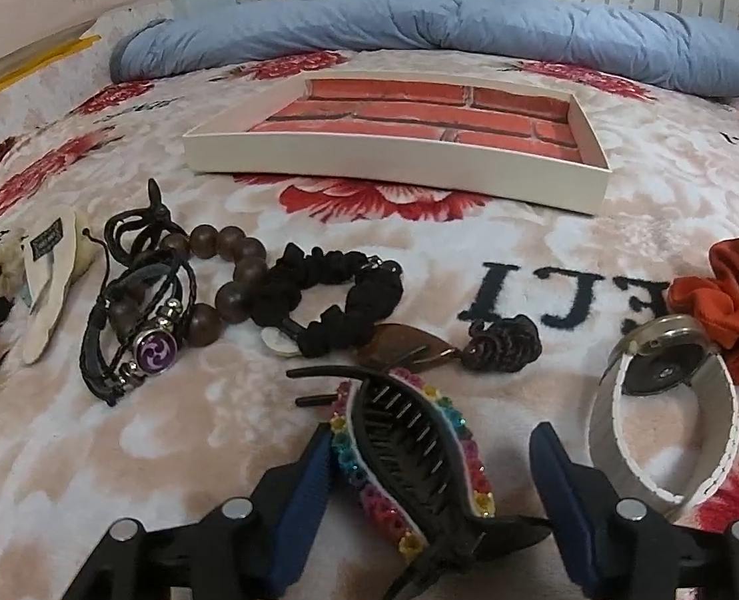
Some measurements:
**Question:** How far is the spot at (196, 361) from me, looking through this camera in cm? Spell it out.
**Answer:** sixteen centimetres

**Question:** Looking at this photo, what's the depth of the spot at (404, 58) in cm? Spell it out.
**Answer:** sixty-eight centimetres

**Question:** Is the spot at (190, 517) farther from the camera than the spot at (704, 135)?
**Answer:** no

**Question:** How far from the camera would you say the spot at (530, 204) is in cm? Spell it out.
**Answer:** twenty-six centimetres

**Question:** Camera-to-spot at (618, 284) range in cm? Spell it out.
**Answer:** nineteen centimetres

**Question:** Estimate how far from the lens the spot at (736, 297) is. (Unit: cm) Spell it out.
**Answer:** thirteen centimetres

**Question:** What's the spatial distance between the spot at (530, 204) and the spot at (196, 361) in cm? Spell it out.
**Answer:** twenty-two centimetres

**Question:** Using depth, how far is the spot at (704, 135) from the spot at (736, 297) in cm? Spell it out.
**Answer:** forty-four centimetres

